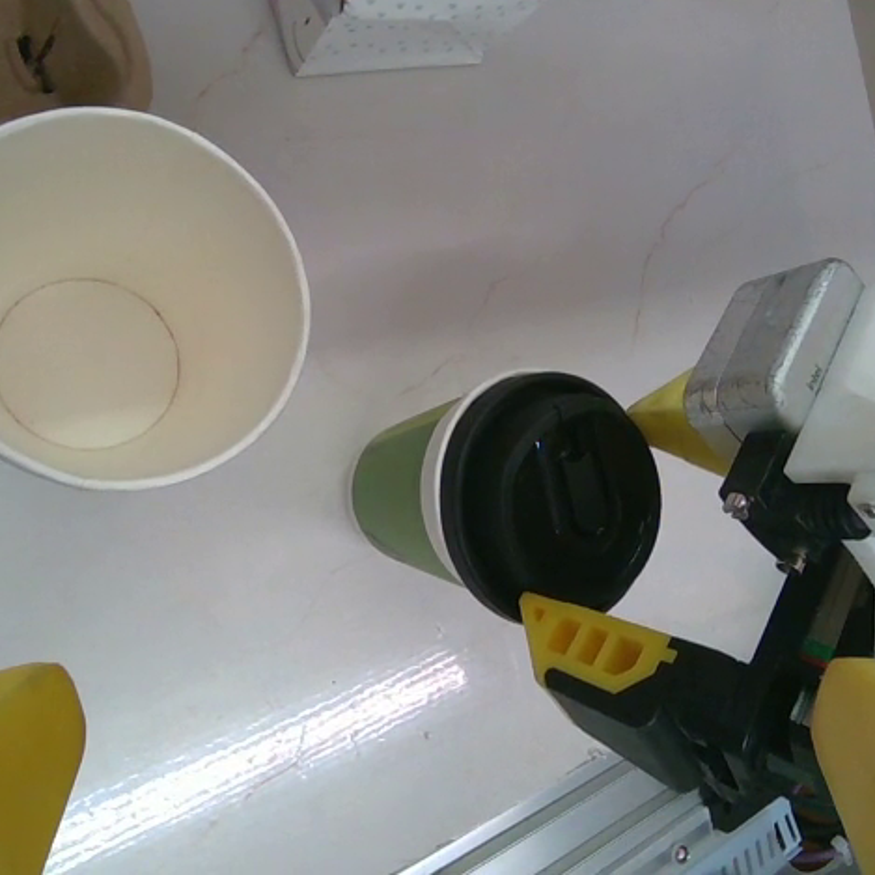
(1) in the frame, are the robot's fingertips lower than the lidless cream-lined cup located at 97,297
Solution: Yes.
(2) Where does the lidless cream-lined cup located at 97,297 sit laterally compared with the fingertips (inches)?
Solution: 4.8 inches left.
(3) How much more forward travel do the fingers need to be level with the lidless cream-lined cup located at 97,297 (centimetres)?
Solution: Approx. 18.2 centimetres.
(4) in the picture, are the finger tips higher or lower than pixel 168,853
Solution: Higher.
